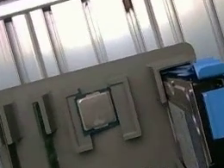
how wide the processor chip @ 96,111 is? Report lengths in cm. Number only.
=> 3.1
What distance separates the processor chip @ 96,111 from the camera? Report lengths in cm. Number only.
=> 32.2
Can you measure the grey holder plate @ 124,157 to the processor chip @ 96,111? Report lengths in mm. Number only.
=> 53
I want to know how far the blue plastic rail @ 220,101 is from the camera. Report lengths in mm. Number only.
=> 183
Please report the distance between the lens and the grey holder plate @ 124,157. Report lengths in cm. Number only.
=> 33.0
